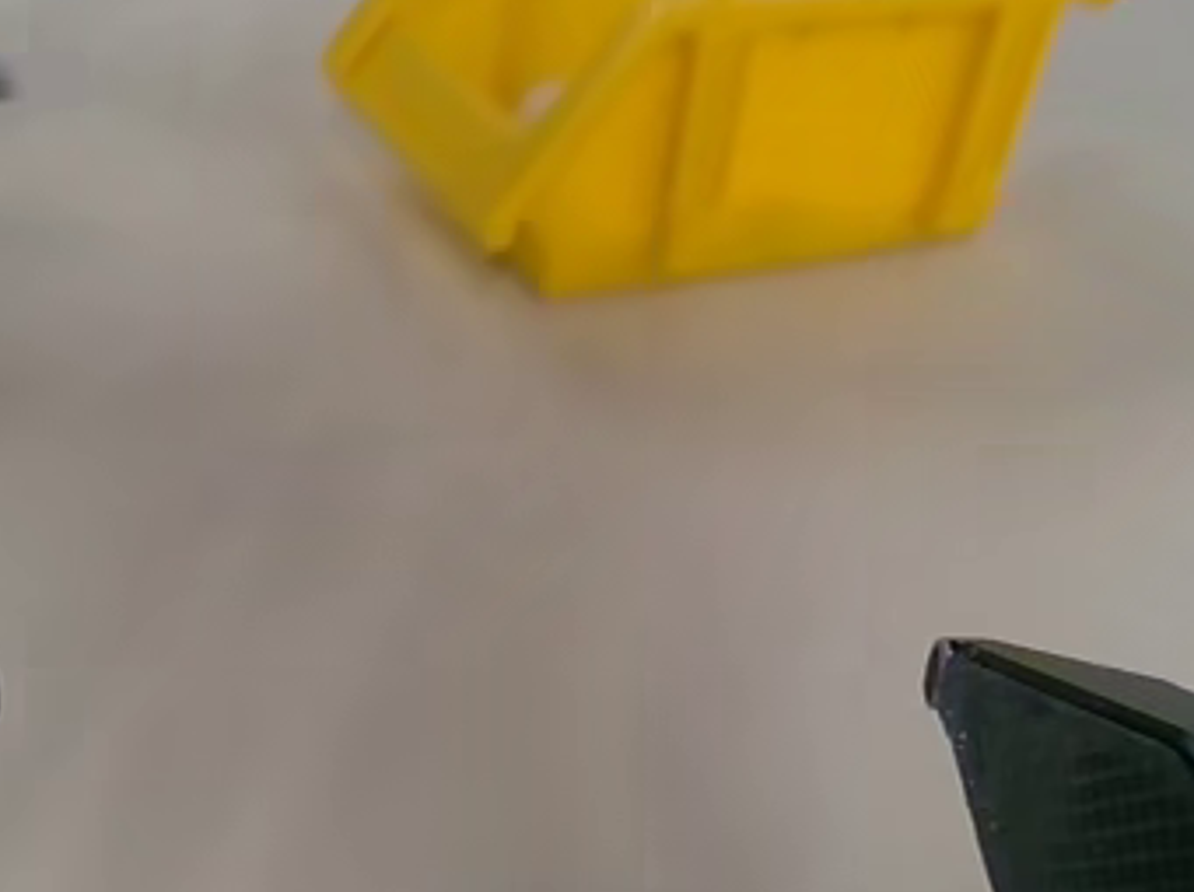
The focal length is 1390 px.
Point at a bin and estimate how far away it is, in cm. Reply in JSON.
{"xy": [733, 54], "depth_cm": 32.9}
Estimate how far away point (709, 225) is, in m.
0.36
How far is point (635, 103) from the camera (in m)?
0.33
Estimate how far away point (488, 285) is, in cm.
38.9
